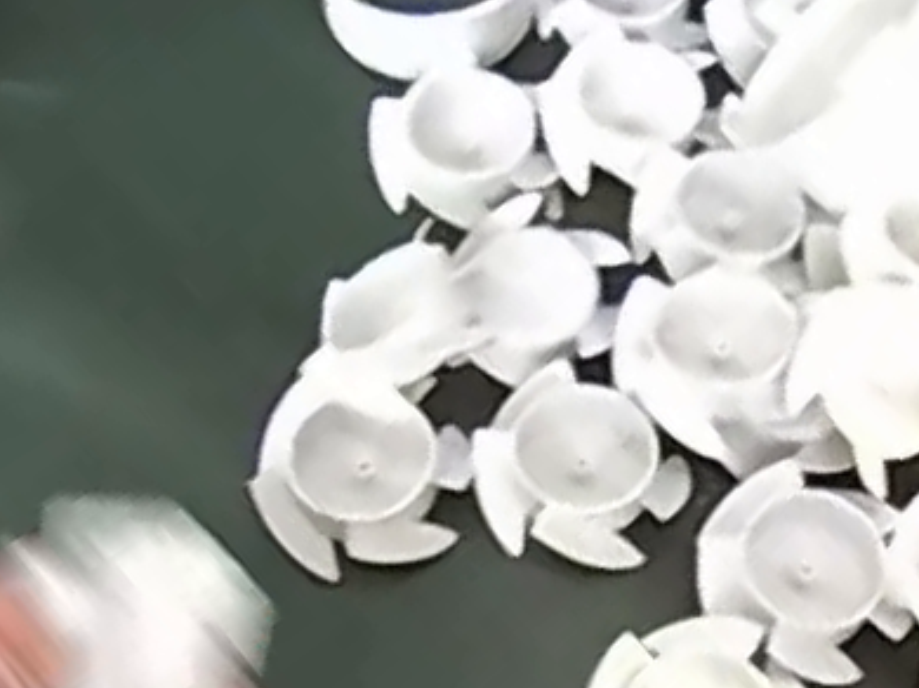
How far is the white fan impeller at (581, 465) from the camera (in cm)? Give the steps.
Edges: (498, 411), (646, 559)
Actual size ≈ 4.0 cm
Apparent size = √((646 - 498)² + (559 - 411)²) = 209 px
Focal length ≈ 1530 px
Depth = focal length · actual size / apparent size = 1530 · 4.0 / 209 = 29.3 cm
